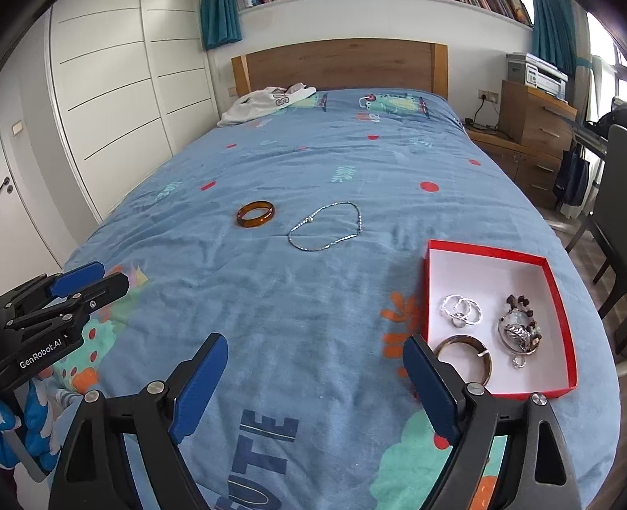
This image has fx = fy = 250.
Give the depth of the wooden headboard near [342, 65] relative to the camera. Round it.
136 centimetres
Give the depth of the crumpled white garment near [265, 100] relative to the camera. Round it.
129 centimetres
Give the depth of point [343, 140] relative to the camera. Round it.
78 centimetres
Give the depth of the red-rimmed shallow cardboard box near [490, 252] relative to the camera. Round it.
29 centimetres
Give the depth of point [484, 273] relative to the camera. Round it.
30 centimetres
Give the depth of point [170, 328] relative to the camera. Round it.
31 centimetres
